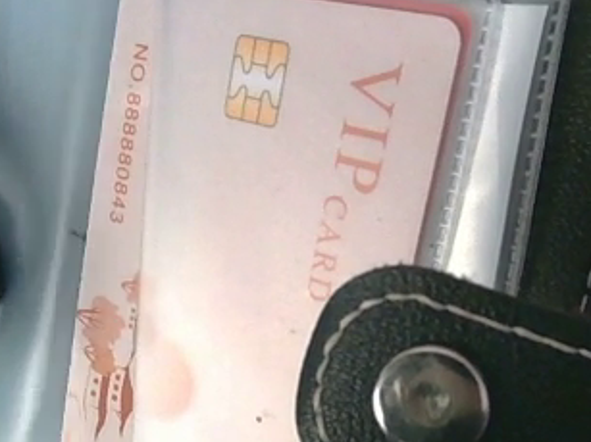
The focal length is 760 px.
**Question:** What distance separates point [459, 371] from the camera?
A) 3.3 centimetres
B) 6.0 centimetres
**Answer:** B) 6.0 centimetres

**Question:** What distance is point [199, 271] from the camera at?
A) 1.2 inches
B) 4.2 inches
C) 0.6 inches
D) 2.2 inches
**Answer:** B) 4.2 inches

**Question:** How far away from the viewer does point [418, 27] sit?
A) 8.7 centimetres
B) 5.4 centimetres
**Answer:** A) 8.7 centimetres

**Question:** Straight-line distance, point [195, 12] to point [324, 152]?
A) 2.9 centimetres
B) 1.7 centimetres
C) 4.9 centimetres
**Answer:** A) 2.9 centimetres

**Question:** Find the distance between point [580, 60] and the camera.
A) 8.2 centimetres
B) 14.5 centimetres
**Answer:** A) 8.2 centimetres

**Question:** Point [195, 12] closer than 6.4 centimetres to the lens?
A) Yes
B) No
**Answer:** B) No

